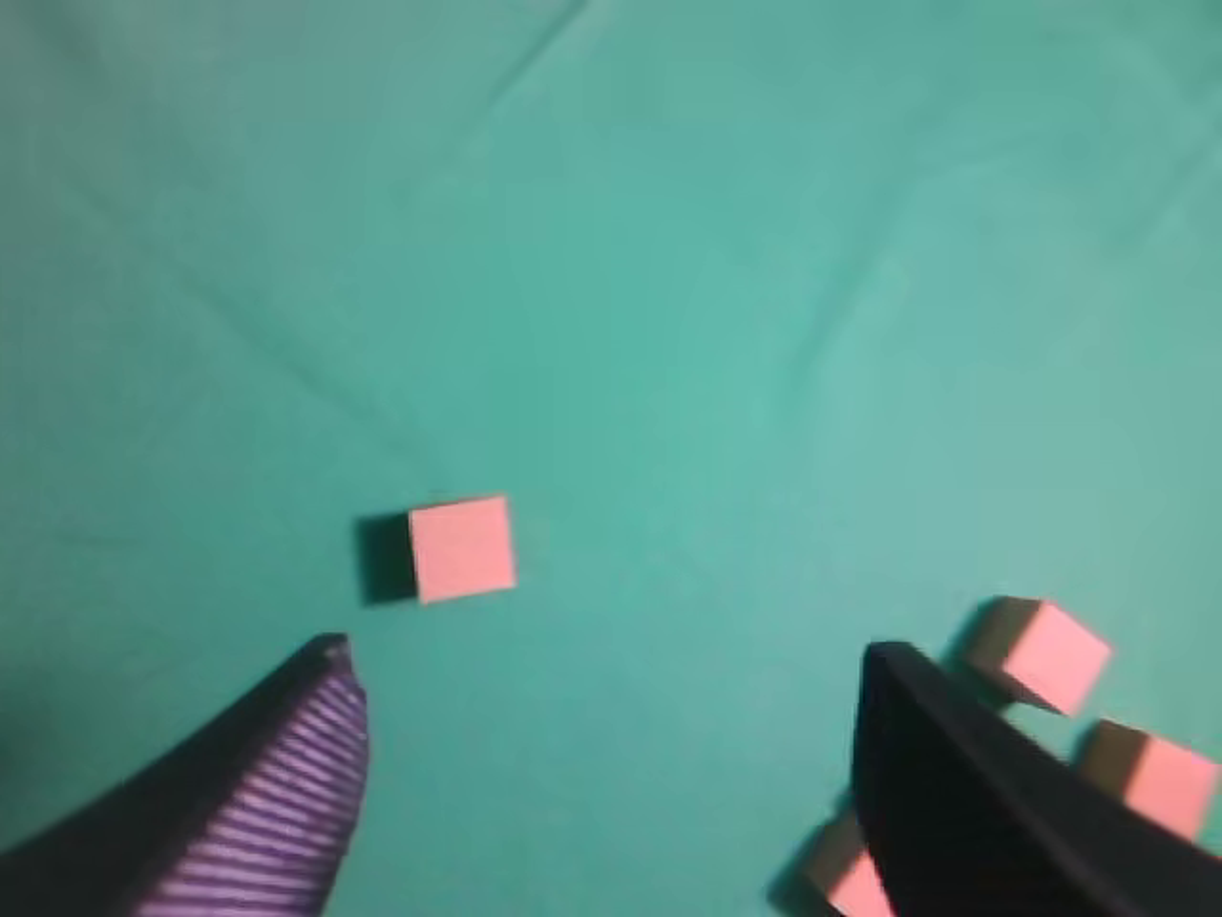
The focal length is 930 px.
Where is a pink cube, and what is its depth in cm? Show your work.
Location: (461, 539)
Opposite edges: (415, 556), (510, 542)
Apparent size = sqrt((510 - 415)**2 + (556 - 542)**2) = 96 px
Physical size ~ 3.1 cm
Distance = focal length * physical size / apparent size = 930 * 3.1 / 96 = 30.0 cm
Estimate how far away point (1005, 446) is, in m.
0.39
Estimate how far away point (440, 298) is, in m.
0.35
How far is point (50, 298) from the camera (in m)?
0.33
